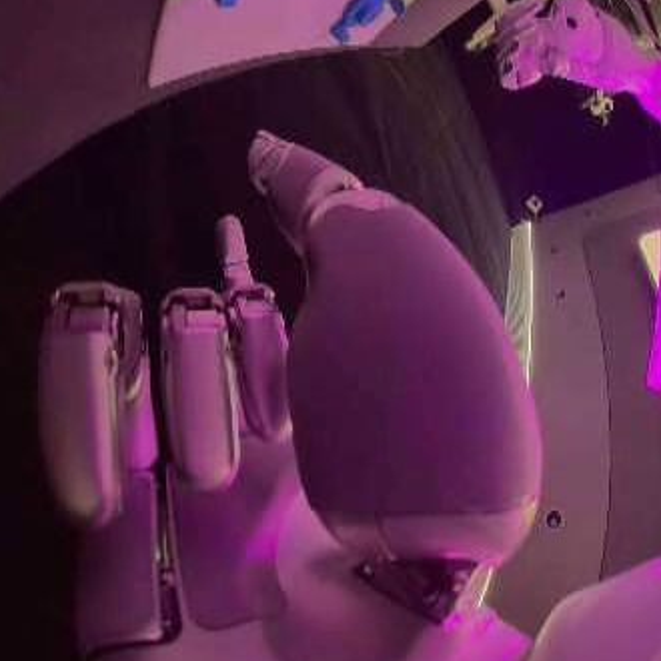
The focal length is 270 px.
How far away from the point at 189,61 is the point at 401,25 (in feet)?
1.381

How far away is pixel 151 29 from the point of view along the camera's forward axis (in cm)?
9.6

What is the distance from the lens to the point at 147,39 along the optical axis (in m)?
0.101

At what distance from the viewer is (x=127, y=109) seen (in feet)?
0.467

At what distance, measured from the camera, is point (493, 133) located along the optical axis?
1.997 metres

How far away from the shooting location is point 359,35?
0.298m

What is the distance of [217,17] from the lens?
0.397 ft

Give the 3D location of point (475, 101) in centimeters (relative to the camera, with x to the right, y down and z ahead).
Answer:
(138.3, -158.7, 188.2)

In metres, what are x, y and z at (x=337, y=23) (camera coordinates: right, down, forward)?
(0.016, -0.282, 0.227)

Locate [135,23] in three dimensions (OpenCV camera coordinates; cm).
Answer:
(-11.2, -13.8, 8.4)

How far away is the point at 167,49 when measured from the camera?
117 millimetres

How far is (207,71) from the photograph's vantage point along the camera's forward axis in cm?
17.3

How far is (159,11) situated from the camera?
89 millimetres
